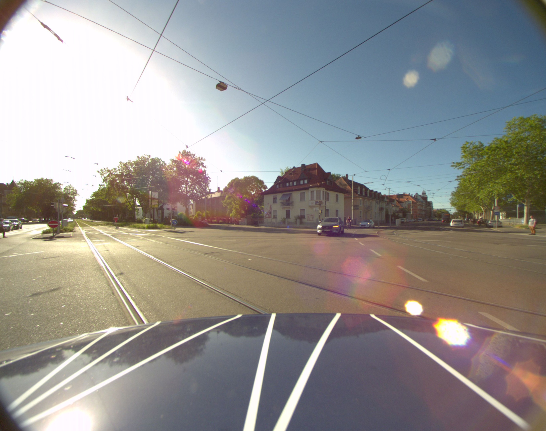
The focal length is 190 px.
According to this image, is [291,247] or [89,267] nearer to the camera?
[89,267]

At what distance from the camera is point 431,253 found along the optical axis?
361 inches

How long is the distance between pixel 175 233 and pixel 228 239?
31.5 ft

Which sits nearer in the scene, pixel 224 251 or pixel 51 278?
pixel 51 278

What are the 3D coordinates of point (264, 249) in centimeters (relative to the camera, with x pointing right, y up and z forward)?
(-52, -164, 996)

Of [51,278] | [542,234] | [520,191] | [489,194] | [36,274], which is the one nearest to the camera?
[51,278]

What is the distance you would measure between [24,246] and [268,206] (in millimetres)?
35932

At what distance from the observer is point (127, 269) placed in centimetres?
628

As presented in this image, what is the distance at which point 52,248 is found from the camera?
10.7 m

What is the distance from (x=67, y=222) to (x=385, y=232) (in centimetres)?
4179

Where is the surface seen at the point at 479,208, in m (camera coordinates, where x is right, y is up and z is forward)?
(62.82, 2.69, 58.54)

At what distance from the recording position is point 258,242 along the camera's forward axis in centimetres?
1270

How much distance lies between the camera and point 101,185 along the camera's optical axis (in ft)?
197

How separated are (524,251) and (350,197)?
41059 mm

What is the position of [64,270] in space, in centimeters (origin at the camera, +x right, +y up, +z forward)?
(-667, -169, 610)

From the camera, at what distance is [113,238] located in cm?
1572

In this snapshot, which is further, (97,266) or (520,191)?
(520,191)

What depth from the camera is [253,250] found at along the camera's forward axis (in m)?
9.68

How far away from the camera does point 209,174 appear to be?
4419cm

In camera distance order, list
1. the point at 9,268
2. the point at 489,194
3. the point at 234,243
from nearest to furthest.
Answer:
the point at 9,268
the point at 234,243
the point at 489,194

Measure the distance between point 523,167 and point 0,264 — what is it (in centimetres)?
5661

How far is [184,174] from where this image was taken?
4039 cm

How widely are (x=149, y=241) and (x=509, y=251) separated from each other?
20894mm
